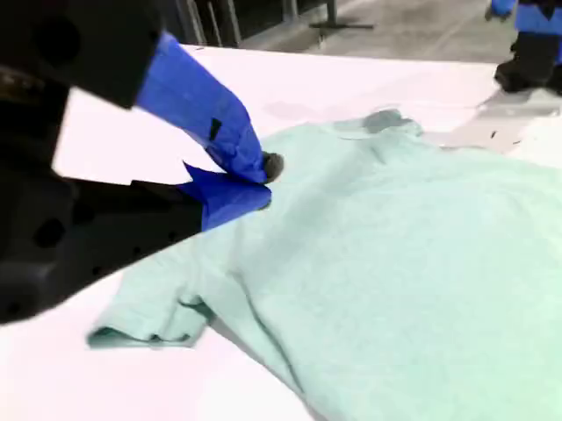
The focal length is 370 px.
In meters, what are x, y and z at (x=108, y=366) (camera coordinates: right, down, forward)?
(-0.096, 0.090, 0.193)

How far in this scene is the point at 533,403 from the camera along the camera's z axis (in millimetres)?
154

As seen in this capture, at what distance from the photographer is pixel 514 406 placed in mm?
155

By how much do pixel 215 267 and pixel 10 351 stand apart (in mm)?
114

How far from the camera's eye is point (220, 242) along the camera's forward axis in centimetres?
24.9

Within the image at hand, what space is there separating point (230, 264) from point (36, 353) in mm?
110

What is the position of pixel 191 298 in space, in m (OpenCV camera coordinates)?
(-0.062, 0.060, 0.218)

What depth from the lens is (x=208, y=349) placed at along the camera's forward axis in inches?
7.56

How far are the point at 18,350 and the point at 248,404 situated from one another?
134mm

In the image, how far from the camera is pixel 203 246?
24.9 cm

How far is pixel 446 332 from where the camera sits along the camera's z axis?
182 mm

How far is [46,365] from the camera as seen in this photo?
198 millimetres

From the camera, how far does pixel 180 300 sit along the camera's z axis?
0.218m

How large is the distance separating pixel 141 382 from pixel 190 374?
23 mm
